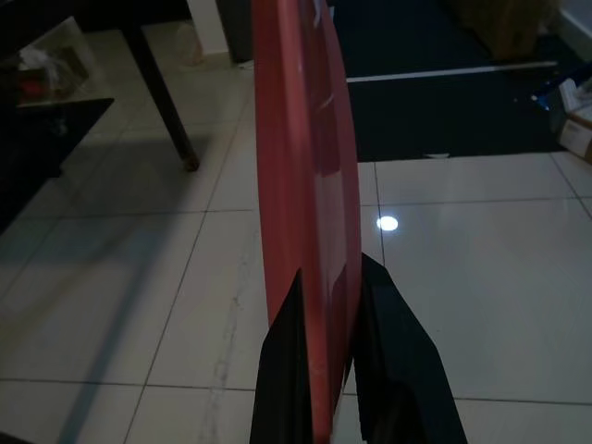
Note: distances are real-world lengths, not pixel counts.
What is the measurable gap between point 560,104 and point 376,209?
2.453ft

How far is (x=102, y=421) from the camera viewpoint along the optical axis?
83.8 cm

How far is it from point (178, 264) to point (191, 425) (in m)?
0.449

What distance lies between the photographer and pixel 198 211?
1252 mm

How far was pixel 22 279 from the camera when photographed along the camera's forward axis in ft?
3.746

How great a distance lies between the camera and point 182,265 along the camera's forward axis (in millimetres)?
1099

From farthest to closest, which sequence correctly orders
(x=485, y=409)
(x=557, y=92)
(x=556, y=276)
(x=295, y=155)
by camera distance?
1. (x=557, y=92)
2. (x=556, y=276)
3. (x=485, y=409)
4. (x=295, y=155)

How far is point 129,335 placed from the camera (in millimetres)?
968

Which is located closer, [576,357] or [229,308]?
[576,357]

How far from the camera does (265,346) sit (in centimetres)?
7.5

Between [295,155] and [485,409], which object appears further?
[485,409]

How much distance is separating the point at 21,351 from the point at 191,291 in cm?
44.4

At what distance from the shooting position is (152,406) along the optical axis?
0.843 m

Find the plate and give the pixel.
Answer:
[305,185]

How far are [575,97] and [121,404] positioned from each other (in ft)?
5.206

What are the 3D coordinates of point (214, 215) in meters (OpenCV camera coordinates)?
(-0.268, -0.012, 1.227)

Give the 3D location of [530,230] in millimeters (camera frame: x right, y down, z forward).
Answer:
(618, 29, 1001)

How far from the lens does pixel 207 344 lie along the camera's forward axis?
0.922m
